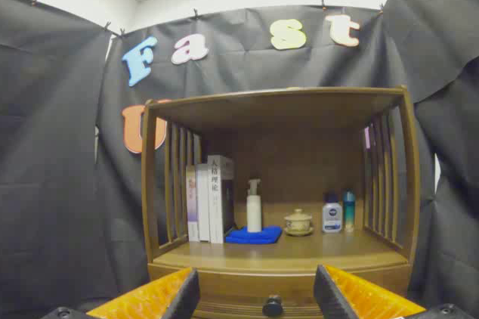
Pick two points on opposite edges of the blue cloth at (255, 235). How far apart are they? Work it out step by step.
Real size: about 14.6 cm
Edge pixels: (227, 235), (279, 235)
Apparent size = 279 - 227 = 52 px
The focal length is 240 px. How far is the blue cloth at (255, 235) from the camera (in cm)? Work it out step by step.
Depth = focal length * real size / apparent size = 240 * 14.6 / 52 = 67.4 cm
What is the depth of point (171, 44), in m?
1.20
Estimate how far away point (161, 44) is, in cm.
120.4
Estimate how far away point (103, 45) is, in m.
1.10
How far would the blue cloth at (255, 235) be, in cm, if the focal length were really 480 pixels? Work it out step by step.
Depth = focal length * real size / apparent size = 480 * 14.6 / 52 = 134.8 cm
